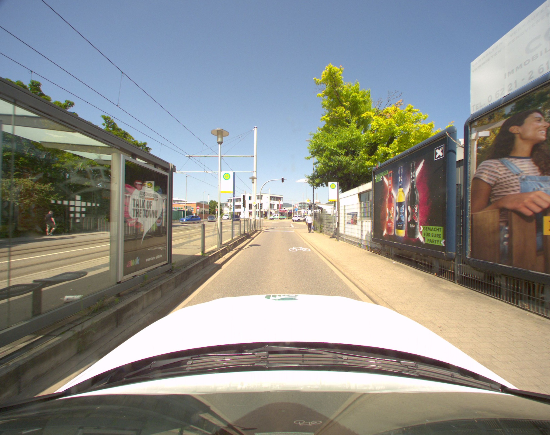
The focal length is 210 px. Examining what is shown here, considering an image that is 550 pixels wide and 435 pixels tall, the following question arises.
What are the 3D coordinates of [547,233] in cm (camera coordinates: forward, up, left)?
(280, -23, -366)

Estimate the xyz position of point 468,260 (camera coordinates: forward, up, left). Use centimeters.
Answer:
(393, -82, -362)

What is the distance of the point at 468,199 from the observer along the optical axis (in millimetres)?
3964

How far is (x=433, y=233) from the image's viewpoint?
15.9 feet

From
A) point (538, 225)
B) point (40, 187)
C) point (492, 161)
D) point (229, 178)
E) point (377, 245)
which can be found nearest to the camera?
point (538, 225)

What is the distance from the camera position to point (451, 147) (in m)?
4.95

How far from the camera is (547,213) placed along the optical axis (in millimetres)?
2793

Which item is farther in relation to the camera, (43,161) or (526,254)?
(43,161)

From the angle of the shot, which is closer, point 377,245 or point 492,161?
point 492,161

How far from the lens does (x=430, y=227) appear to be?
495 centimetres

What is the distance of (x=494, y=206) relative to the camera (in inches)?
137

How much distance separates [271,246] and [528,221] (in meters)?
8.83

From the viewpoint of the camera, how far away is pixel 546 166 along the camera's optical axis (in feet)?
9.19

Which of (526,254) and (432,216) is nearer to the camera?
(526,254)

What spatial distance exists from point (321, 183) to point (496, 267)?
52.2ft

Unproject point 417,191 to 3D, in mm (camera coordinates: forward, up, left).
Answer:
(5462, 643, -3673)

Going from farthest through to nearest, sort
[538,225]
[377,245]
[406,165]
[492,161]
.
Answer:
[377,245] > [406,165] > [492,161] > [538,225]

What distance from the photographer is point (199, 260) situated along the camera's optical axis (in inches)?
220

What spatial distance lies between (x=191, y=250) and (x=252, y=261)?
2067 millimetres

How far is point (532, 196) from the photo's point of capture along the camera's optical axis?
296 cm

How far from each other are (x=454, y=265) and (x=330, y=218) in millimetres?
10349

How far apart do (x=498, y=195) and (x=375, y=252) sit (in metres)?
4.84

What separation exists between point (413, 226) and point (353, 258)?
2.15 metres
